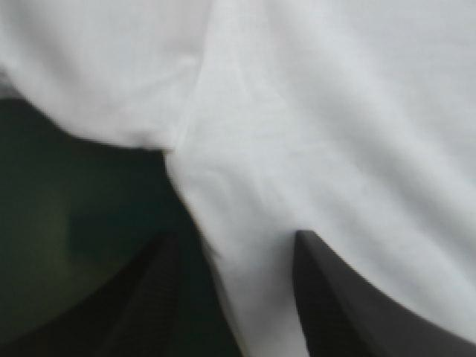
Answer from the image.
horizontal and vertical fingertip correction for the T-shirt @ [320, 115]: Right: 2.7 centimetres; up: 4.3 centimetres.
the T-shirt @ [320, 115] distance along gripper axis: 1.9 centimetres.
